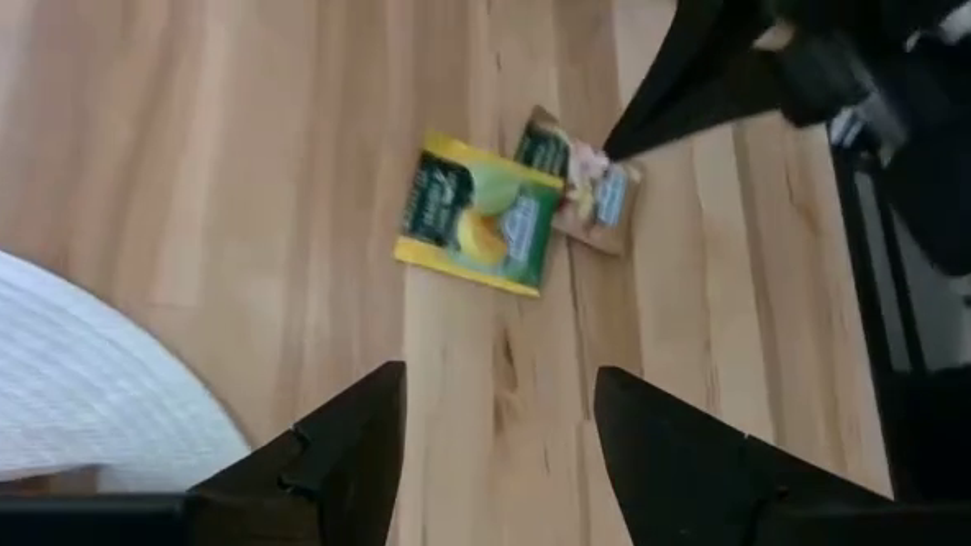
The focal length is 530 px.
If you faced the camera, which of your ears, left or right, would be nearer to the round white plate at (x=36, y=377)?
a: left b: right
b: right
Suppose the picture is rotated 360 degrees. Which side of the gripper would the tan vanilla sachet at (x=597, y=184) then be on, right or left?
a: right b: left
a: right
